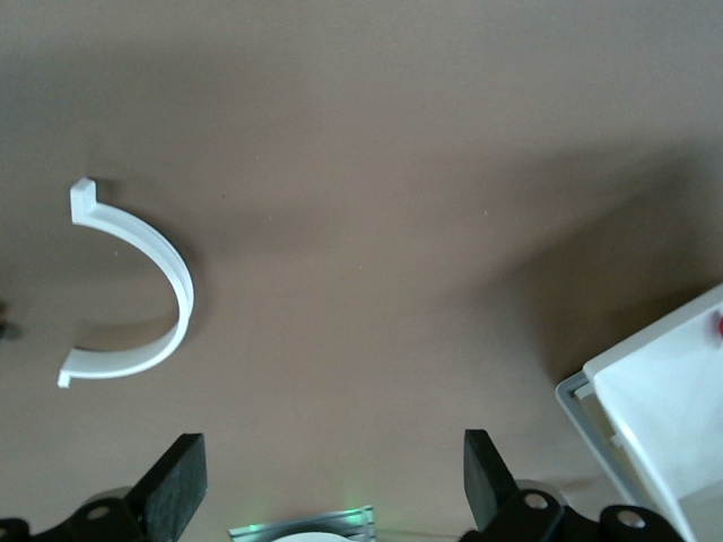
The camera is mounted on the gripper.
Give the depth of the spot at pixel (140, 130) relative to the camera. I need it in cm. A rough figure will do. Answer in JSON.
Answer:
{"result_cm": 30}
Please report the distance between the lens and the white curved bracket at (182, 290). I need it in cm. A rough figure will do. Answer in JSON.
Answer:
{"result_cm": 35}
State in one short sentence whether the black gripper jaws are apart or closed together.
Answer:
The gripper jaws are apart.
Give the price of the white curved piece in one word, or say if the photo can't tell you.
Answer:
Unknown
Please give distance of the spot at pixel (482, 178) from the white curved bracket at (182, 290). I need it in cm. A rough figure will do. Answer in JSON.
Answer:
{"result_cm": 26}
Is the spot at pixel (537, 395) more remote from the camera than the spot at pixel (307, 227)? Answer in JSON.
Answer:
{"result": true}
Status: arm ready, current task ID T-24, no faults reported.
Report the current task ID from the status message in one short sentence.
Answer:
The current task ID is T-24.
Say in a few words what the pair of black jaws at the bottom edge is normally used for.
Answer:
Gripping and holding objects
